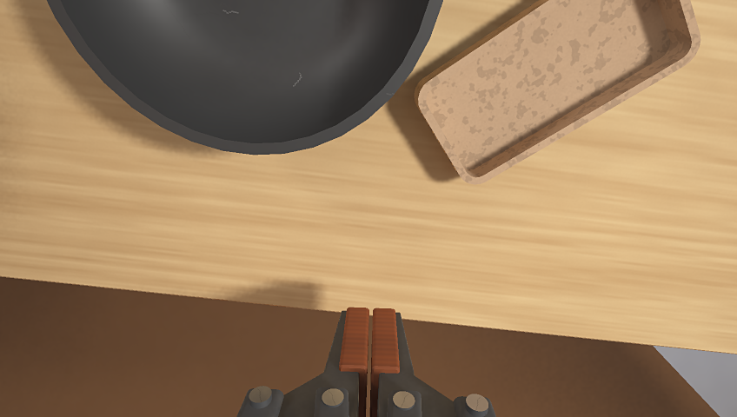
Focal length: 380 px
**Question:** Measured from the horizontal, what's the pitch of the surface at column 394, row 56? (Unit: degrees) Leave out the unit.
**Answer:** 68

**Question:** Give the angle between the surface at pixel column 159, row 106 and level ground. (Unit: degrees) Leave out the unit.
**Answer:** 78

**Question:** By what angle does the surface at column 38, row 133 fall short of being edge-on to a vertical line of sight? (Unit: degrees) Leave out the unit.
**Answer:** 90

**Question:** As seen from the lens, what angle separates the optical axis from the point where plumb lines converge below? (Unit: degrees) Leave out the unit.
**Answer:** 23

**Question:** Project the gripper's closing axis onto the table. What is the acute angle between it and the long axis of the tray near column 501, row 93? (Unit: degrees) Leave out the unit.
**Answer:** 35

